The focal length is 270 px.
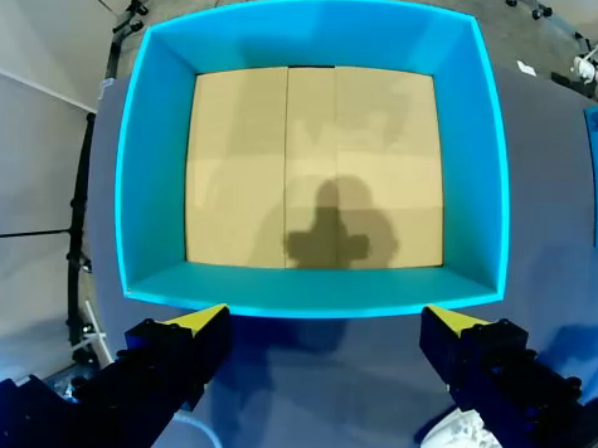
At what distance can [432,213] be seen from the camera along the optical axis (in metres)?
0.326

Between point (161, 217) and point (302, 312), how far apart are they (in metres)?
0.212

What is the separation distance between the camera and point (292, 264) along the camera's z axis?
1.139 ft

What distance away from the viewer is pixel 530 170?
303mm

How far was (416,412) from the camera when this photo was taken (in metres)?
0.343

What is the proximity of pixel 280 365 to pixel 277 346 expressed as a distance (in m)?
0.034

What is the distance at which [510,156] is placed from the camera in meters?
0.307

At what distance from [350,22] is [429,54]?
0.119m

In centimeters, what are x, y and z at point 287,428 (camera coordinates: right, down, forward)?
(-3.1, 36.0, 36.7)

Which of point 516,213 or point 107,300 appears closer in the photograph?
point 516,213

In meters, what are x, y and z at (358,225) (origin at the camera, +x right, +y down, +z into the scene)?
(0.076, 0.003, 0.337)

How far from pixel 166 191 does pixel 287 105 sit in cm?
19.6

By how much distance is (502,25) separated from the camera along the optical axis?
0.940 metres

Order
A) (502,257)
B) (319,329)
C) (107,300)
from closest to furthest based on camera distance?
1. (502,257)
2. (319,329)
3. (107,300)

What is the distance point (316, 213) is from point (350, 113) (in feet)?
0.459

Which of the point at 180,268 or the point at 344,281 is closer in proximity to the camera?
the point at 344,281

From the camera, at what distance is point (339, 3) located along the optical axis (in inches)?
7.69

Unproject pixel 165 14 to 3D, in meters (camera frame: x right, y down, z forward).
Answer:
(-0.909, -1.299, 1.144)

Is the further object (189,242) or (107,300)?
(107,300)

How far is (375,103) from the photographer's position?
1.057 ft

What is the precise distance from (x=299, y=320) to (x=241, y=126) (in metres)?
0.277

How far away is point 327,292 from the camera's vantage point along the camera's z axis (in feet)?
0.826

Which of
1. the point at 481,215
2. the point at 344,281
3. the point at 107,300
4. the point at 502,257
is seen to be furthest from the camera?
the point at 107,300
